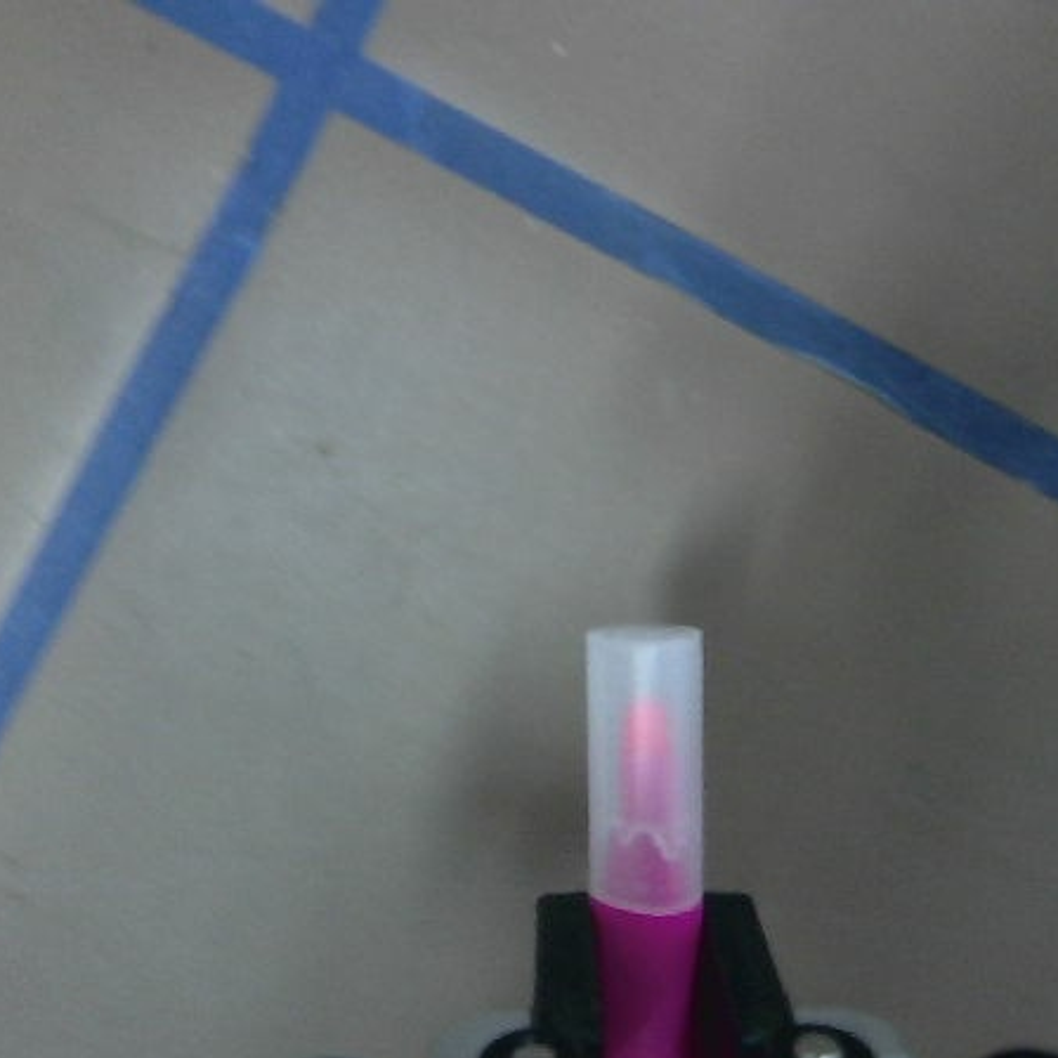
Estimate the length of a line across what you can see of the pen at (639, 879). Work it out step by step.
Real size ~ 1.5 cm
Edges: (591, 880), (699, 879)
Size in the image = sqrt((699 - 591)**2 + (880 - 879)**2) = 108 px
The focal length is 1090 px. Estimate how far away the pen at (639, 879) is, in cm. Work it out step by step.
Depth = focal length * real size / size in the image = 1090 * 1.5 / 108 = 15.1 cm
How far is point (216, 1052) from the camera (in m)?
0.213
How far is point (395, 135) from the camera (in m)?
0.187
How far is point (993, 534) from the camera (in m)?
0.200
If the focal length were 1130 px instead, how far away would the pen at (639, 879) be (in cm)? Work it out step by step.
Depth = focal length * real size / size in the image = 1130 * 1.5 / 108 = 15.7 cm
